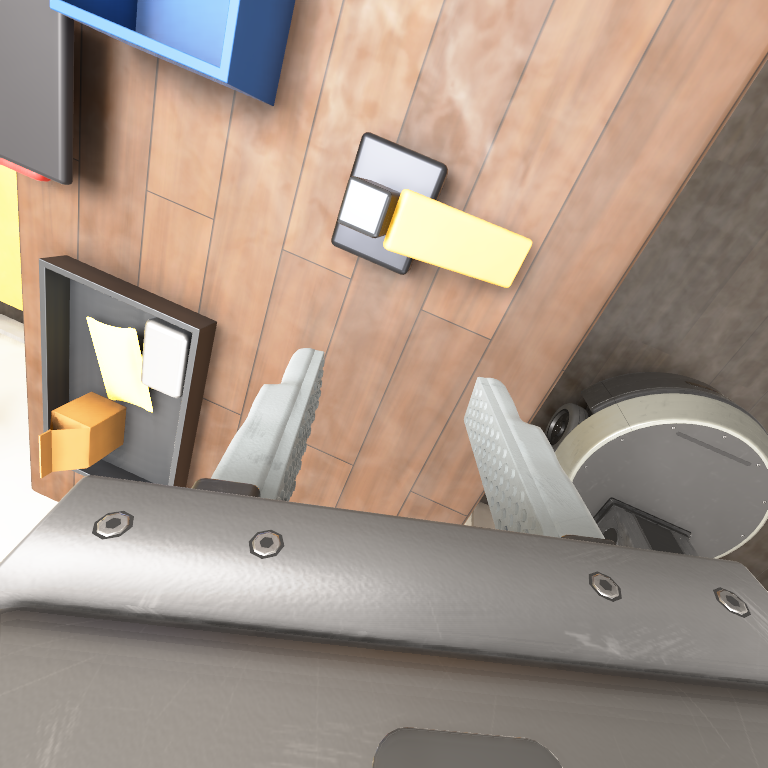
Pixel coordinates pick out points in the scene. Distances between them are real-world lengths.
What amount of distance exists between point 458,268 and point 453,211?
0.05 meters

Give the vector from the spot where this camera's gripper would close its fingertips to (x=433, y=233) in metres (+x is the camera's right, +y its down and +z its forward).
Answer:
(0.033, -0.117, 0.160)

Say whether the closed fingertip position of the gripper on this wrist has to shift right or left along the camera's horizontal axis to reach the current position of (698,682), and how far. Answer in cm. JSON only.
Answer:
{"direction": "right", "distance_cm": 3.5}

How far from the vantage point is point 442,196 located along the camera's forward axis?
37.8 centimetres

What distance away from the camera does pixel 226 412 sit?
0.53m

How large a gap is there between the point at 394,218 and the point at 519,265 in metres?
0.13

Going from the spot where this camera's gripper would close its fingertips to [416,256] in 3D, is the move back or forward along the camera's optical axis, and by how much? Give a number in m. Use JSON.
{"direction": "forward", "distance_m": 0.166}

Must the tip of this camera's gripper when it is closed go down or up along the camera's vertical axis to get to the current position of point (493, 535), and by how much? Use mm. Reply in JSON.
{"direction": "down", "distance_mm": 24}

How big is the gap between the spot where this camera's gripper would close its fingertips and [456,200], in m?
0.29

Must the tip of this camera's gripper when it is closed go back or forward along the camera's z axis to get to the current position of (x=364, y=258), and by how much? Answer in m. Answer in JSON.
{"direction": "forward", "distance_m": 0.232}

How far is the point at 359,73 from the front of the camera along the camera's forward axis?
35.3 cm

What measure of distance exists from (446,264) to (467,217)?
3.8 centimetres

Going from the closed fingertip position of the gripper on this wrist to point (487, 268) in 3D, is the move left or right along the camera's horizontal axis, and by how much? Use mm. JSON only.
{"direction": "right", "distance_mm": 84}

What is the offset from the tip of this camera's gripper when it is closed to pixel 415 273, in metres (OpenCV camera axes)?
(0.027, -0.113, 0.258)

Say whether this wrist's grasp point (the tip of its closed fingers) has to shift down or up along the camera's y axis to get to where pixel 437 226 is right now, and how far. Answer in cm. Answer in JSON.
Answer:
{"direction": "up", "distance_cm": 12.2}

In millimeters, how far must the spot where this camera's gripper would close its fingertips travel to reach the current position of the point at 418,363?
299

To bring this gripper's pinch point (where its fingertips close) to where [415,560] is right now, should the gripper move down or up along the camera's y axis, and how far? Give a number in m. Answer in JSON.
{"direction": "down", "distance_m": 0.025}

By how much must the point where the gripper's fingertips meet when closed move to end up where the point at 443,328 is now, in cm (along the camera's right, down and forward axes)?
(5.8, -6.0, 27.4)

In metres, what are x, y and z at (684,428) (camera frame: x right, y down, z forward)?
(0.715, 0.106, 0.962)

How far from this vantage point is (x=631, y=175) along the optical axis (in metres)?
0.34
